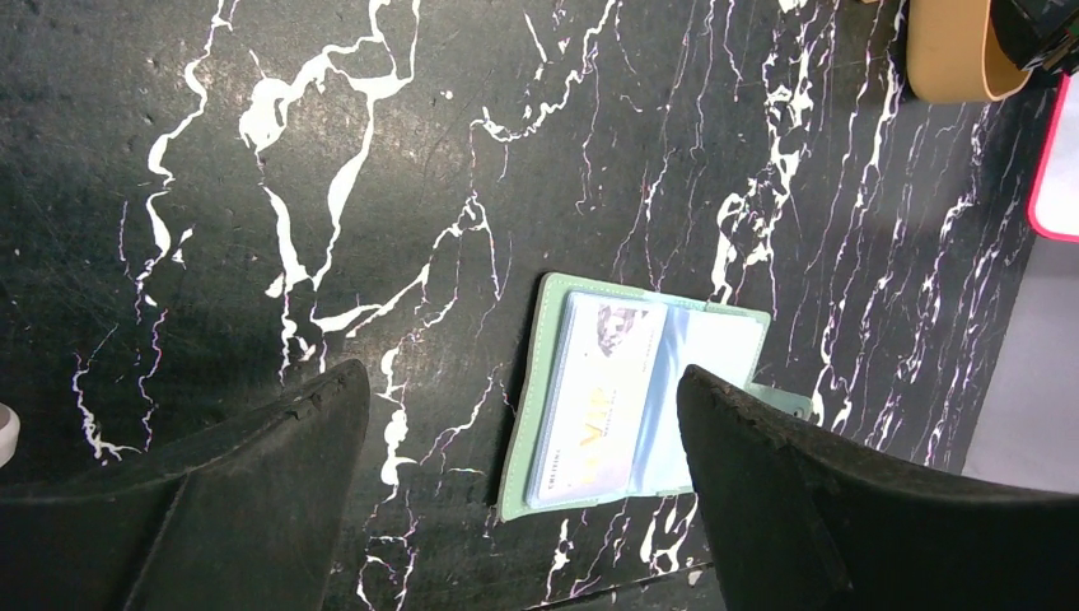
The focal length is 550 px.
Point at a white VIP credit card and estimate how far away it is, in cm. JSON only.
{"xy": [612, 327], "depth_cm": 23.5}
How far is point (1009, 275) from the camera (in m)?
0.564
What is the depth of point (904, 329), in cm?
43.7
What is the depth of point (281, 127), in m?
0.157
